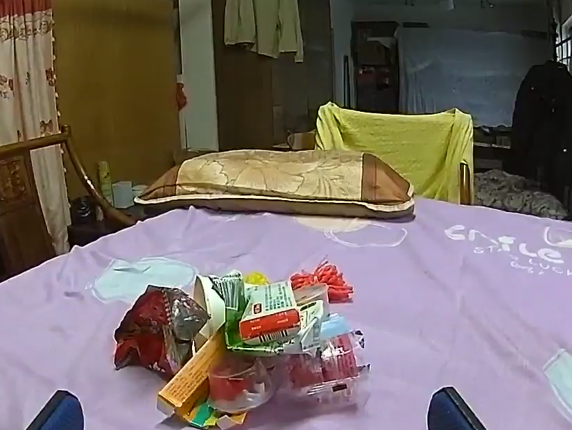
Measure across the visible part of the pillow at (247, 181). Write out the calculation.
Real size: about 56.4 cm
Edges: (156, 180), (409, 185)
Apparent size = sqrt((409 - 156)^2 + (185 - 180)^2) = 253 px
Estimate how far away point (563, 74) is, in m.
1.776
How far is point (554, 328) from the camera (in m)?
0.412
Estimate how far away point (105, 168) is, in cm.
229.7
